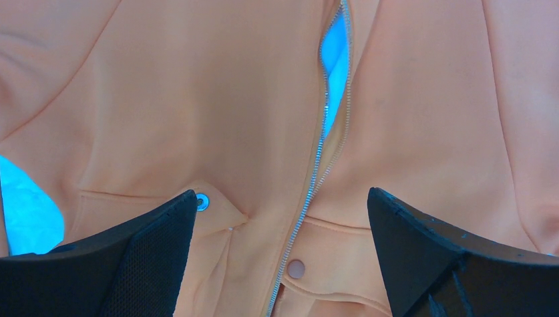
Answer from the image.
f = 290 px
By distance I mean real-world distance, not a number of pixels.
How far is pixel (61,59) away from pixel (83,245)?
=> Approximately 250 mm.
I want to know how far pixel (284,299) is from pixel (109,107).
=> That's roughly 242 mm.
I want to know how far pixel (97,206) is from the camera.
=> Its depth is about 273 mm.
